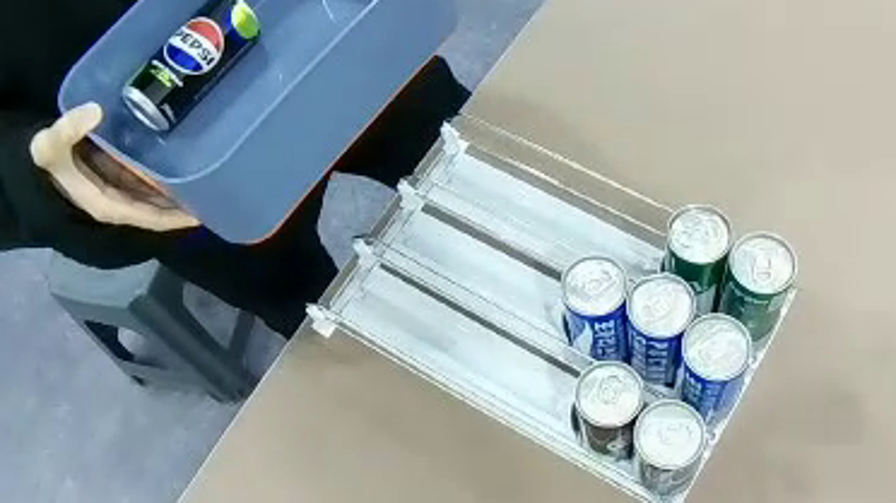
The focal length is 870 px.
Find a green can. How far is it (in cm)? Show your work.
Position in the image: (764, 265)
Endpoints: (727, 268), (786, 297)
Apparent size = √((786 - 727)² + (297 - 268)²) = 66 px
Physical size ≈ 5.1 cm
Depth = focal length × physical size / apparent size = 870 × 5.1 / 66 = 67.2 cm
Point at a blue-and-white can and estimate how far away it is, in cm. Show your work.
Position in the image: (716, 345)
Endpoints: (682, 362), (744, 373)
Apparent size = √((744 - 682)² + (373 - 362)²) = 63 px
Physical size ≈ 4.7 cm
Depth = focal length × physical size / apparent size = 870 × 4.7 / 63 = 64.9 cm
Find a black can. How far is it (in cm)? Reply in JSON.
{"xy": [217, 32], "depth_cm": 63.7}
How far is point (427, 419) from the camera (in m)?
0.768
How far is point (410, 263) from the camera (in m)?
0.827
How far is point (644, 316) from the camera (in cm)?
63.4
